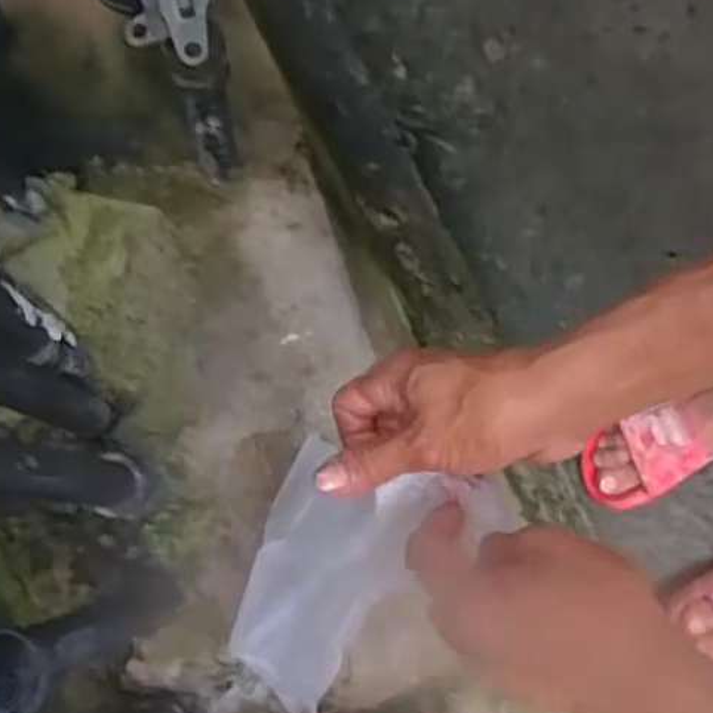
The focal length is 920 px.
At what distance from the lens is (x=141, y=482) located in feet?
1.753

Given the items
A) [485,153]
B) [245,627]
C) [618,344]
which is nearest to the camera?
[618,344]

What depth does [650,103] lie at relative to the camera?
110.6 centimetres

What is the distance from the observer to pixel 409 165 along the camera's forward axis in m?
0.957

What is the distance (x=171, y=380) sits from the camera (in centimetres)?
62.8

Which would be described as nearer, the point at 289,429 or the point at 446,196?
the point at 289,429

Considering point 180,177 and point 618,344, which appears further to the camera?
point 180,177

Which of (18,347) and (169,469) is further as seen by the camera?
(169,469)

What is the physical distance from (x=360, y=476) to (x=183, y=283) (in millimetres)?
265

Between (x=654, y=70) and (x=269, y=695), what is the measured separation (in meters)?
0.872

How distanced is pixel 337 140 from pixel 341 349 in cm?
36.9

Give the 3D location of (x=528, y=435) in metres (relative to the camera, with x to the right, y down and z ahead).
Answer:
(0.076, 0.035, 0.412)

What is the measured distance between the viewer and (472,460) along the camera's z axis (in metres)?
0.423

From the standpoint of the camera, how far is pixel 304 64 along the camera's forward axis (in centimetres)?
96.5

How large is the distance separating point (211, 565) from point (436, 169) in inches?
23.20

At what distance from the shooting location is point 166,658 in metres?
0.589

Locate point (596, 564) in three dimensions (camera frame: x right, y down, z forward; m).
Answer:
(0.093, 0.081, 0.363)

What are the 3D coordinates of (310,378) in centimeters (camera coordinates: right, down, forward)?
(-3.3, 1.6, 63.8)

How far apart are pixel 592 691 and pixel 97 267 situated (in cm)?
44.3

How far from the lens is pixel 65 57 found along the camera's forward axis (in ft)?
2.296

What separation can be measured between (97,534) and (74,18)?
0.401 m

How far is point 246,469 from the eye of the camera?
615 millimetres

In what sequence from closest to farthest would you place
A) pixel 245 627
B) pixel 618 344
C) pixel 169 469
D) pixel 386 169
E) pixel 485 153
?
pixel 618 344 < pixel 245 627 < pixel 169 469 < pixel 386 169 < pixel 485 153
